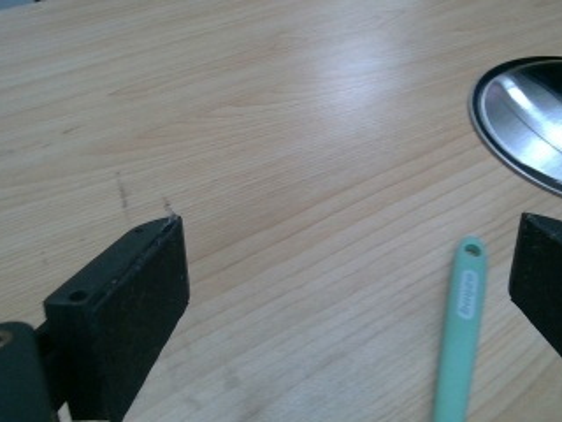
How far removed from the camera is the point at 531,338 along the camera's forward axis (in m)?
0.154

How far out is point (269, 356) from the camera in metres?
0.159

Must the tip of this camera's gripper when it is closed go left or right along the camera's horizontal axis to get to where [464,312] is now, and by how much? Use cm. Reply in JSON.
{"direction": "right", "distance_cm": 5.9}

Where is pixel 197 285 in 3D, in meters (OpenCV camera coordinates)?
(-0.039, 0.035, 0.182)

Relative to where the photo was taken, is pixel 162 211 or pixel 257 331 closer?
pixel 257 331

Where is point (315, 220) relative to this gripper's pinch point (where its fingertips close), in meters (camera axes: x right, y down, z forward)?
(0.000, -0.002, 0.087)

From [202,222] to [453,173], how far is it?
143mm

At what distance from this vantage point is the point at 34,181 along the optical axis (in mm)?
230

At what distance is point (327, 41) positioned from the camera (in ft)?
0.997

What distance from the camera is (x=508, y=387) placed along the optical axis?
14.3 centimetres

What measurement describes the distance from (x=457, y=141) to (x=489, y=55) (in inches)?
4.20

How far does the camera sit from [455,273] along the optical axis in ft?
0.550

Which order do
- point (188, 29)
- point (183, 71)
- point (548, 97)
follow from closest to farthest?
point (548, 97)
point (183, 71)
point (188, 29)

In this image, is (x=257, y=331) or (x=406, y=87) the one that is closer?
(x=257, y=331)

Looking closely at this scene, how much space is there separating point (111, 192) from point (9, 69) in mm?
169

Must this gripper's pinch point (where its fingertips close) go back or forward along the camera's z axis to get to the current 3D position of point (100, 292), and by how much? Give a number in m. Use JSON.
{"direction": "back", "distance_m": 0.047}

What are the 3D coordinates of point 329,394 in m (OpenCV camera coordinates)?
(0.019, 0.072, 0.148)

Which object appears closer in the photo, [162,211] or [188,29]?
[162,211]

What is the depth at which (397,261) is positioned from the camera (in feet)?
0.594

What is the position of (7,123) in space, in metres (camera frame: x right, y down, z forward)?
(-0.179, -0.057, 0.263)

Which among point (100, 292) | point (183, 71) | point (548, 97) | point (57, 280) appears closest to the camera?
point (100, 292)

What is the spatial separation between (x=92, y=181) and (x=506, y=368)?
0.753 ft

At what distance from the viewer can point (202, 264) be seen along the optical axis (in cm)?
18.9

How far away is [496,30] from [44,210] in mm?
351

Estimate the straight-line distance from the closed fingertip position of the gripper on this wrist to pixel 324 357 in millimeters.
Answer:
70

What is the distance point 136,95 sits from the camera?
27.4cm

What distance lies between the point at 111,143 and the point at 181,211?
0.077 m
